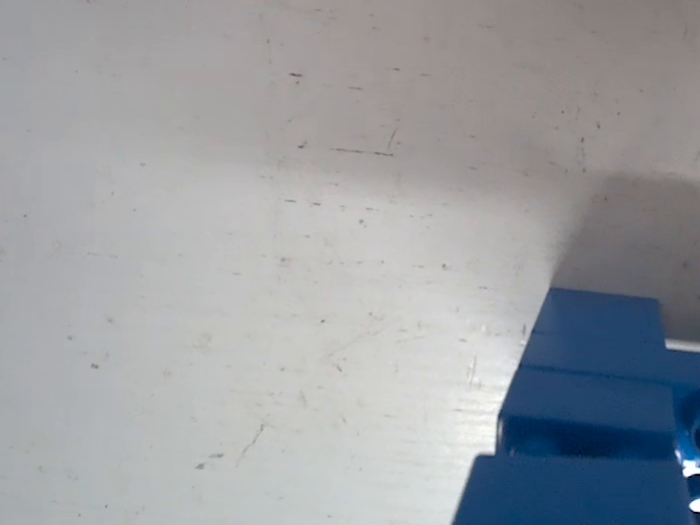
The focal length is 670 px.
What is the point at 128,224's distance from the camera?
0.23 m

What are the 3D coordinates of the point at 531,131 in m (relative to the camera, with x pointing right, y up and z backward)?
(0.049, 0.033, -0.180)

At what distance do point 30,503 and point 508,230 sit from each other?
17.4 cm

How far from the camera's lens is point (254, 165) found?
0.700 feet

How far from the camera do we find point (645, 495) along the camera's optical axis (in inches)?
3.47

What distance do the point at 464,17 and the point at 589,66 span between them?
0.121ft

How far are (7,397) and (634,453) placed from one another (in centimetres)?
20.9

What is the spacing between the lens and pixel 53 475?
0.26 metres

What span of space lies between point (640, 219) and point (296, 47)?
0.11 meters

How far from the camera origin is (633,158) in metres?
0.17

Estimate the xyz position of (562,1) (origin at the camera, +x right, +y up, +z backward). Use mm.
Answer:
(56, 65, -170)

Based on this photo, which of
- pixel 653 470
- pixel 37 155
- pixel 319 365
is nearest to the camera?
pixel 653 470

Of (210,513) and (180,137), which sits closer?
(180,137)

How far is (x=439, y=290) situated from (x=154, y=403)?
9.6 cm

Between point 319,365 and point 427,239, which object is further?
point 319,365

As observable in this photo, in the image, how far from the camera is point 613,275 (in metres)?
0.18

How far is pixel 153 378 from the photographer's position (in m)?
0.24

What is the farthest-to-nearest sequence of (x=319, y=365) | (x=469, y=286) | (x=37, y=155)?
(x=37, y=155)
(x=319, y=365)
(x=469, y=286)

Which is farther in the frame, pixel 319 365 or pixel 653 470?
pixel 319 365

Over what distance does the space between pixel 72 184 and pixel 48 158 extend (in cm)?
1.0

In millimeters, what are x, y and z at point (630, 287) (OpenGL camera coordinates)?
(77, -7, -178)

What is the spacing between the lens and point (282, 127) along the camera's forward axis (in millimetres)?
208

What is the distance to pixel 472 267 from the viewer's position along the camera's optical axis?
0.19 metres
